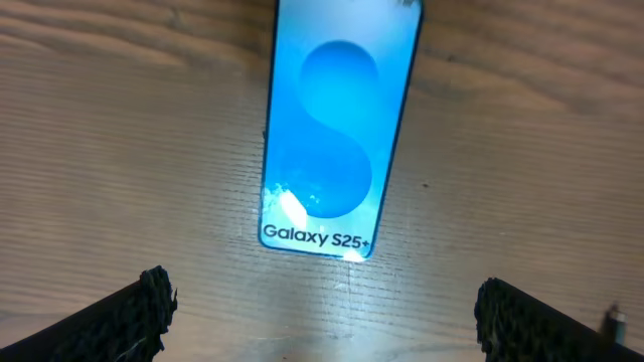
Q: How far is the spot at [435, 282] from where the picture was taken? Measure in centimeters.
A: About 23.1 cm.
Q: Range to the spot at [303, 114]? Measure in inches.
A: I'd estimate 7.2 in.
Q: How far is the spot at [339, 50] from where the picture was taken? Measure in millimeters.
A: 170 mm.
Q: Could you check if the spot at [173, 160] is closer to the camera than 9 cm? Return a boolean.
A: false
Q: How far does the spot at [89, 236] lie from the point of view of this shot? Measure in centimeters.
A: It's roughly 21.9 cm from the lens.
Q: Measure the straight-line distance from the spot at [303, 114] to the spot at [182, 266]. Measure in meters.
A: Around 0.138 m.
